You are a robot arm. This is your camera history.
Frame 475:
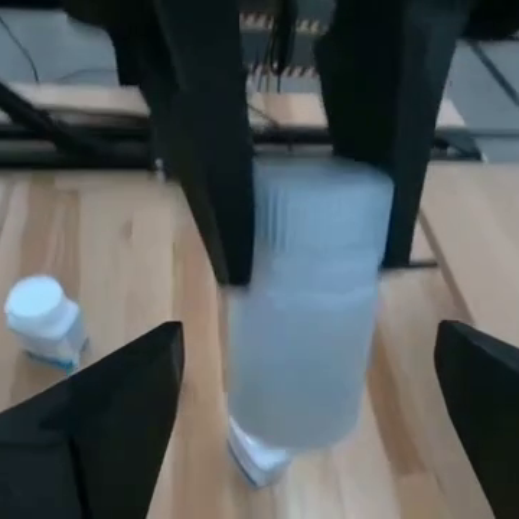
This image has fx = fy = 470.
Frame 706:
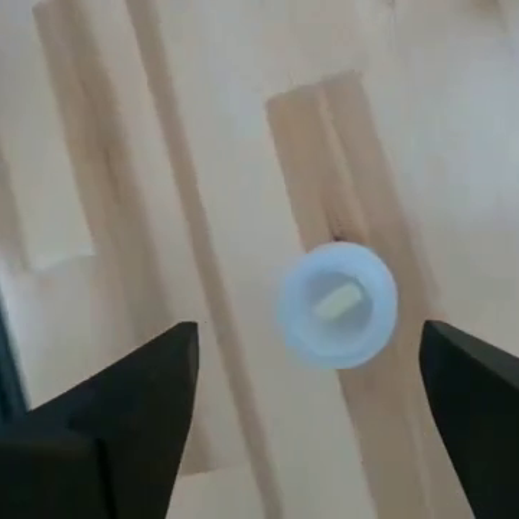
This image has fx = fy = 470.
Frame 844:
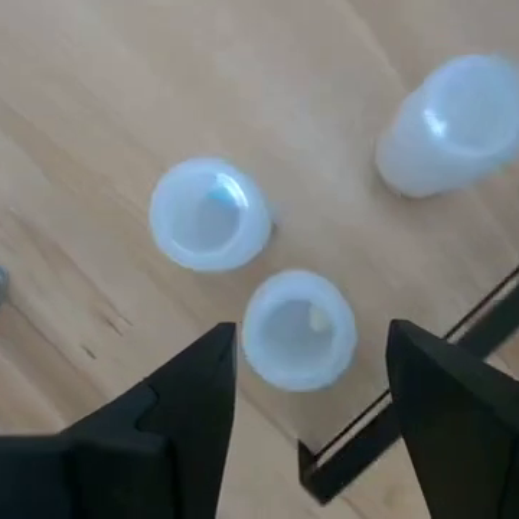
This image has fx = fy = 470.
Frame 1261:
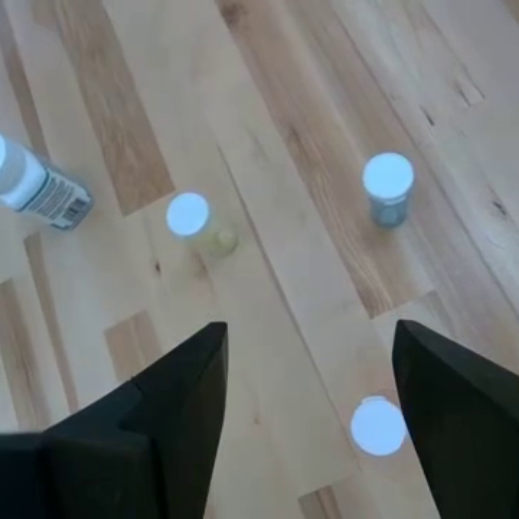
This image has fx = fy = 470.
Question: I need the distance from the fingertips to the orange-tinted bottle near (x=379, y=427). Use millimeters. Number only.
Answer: 139

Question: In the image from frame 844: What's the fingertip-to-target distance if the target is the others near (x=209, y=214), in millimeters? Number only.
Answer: 48

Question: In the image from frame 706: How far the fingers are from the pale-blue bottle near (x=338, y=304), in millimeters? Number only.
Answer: 15

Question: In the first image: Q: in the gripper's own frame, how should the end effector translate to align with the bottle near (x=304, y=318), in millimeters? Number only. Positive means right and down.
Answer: -3, -12

